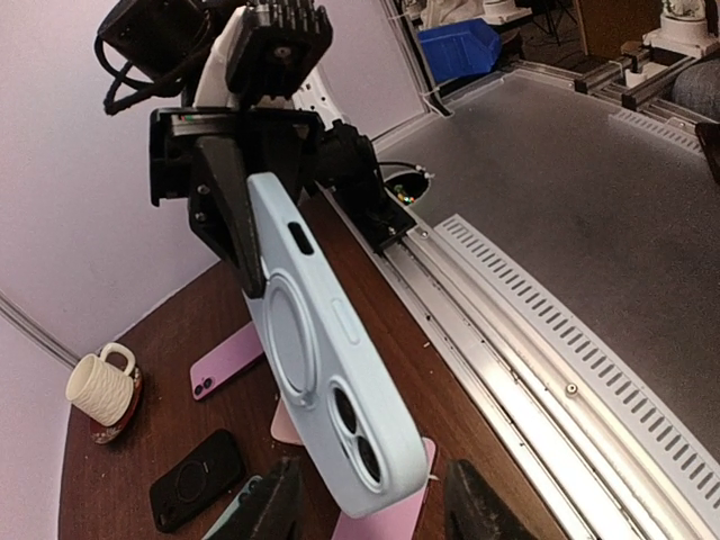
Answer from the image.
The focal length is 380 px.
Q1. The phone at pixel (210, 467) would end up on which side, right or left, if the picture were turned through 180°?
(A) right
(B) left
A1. (A) right

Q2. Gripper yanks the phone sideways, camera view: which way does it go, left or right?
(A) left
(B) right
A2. (B) right

